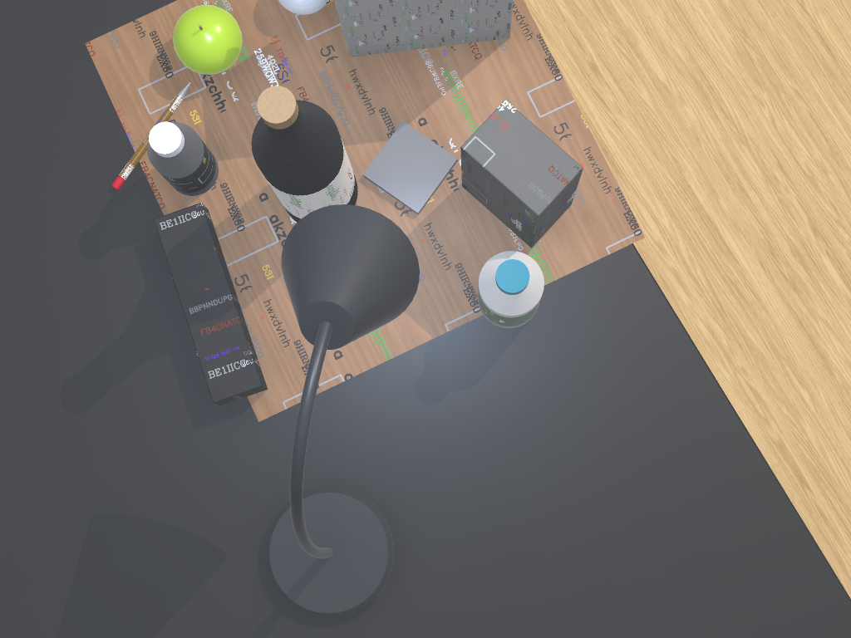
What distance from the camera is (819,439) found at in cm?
206.8

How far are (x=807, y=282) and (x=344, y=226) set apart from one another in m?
1.255

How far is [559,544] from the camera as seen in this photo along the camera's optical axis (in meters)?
1.311

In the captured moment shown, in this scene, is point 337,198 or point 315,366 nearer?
point 315,366

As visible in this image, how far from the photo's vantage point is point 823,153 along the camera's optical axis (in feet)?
6.974

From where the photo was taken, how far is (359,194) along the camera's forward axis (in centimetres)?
136.3

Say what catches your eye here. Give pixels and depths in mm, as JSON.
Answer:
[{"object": "bottle", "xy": [302, 154], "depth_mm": 1141}]

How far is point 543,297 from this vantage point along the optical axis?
1.343 meters

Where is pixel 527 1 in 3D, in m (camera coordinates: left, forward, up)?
(-0.161, 2.175, 0.502)

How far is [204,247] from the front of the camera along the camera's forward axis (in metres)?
1.324

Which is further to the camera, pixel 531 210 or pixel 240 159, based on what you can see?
pixel 240 159

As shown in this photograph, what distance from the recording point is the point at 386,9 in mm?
1261

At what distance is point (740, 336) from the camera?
82.40 inches

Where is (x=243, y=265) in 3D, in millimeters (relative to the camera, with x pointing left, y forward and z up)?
(179, 1357, 53)

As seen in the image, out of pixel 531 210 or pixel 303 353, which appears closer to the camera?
pixel 531 210

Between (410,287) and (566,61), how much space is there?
3.921ft

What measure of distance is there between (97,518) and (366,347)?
1.007ft

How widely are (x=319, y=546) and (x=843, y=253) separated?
1.135 m
